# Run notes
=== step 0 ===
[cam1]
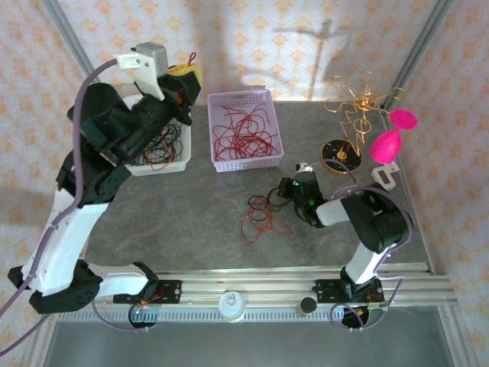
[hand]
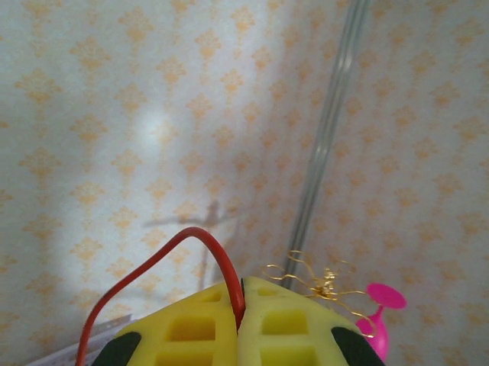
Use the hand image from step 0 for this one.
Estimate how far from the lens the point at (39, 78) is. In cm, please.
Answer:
45.8 centimeters
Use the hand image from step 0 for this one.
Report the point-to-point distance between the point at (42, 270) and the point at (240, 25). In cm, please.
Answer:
62.4 centimeters
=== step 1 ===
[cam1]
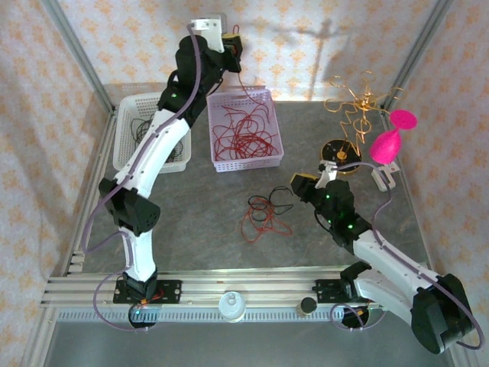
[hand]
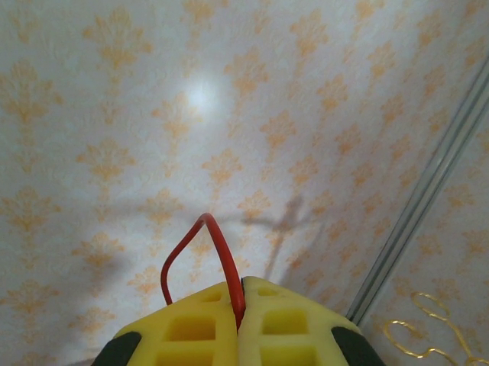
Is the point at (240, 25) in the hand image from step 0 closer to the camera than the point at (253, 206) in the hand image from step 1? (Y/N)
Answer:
N
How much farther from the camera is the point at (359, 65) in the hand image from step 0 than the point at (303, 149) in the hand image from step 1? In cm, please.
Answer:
35.3 centimeters
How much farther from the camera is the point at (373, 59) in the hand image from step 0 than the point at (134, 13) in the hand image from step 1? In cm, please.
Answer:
49.9 centimeters
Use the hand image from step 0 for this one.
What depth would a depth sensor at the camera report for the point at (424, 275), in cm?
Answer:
71.1 centimeters
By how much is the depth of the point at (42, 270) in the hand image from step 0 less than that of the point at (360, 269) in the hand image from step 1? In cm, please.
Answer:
15.4 centimeters
